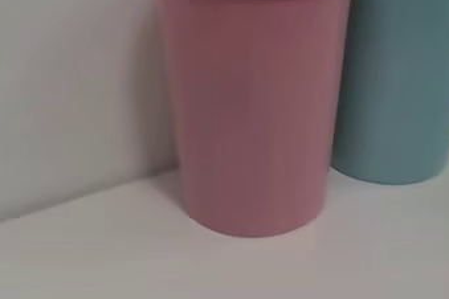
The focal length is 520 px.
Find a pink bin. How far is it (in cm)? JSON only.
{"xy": [253, 64], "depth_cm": 38.7}
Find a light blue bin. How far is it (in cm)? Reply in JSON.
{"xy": [417, 23], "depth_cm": 45.4}
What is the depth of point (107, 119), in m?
0.521
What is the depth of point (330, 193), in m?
0.552
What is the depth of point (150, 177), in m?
0.579
